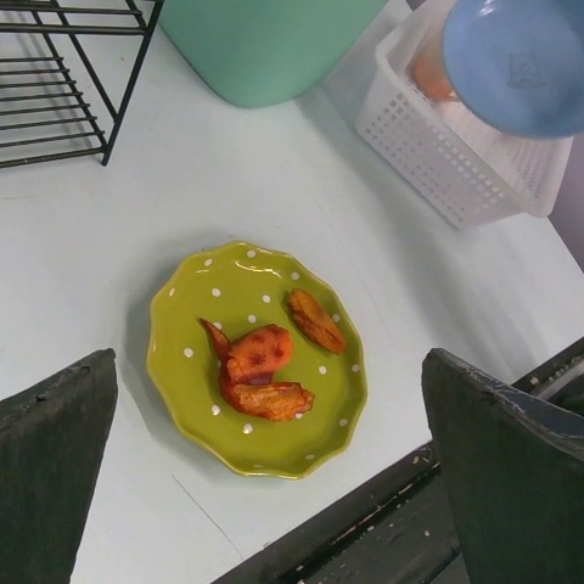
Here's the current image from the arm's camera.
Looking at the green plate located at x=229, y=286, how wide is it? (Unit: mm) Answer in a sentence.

The width of the green plate located at x=229, y=286 is 191mm.

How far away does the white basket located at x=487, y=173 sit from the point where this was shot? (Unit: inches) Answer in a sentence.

The range from the camera to the white basket located at x=487, y=173 is 21.6in.

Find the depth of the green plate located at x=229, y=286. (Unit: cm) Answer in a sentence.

The green plate located at x=229, y=286 appears at a camera distance of 44.4cm.

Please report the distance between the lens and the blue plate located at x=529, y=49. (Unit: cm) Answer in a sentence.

The blue plate located at x=529, y=49 sits 57.5cm from the camera.

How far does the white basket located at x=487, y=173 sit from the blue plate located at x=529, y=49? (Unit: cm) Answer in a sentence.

Measured point to point, the blue plate located at x=529, y=49 and the white basket located at x=487, y=173 are 15.8cm apart.

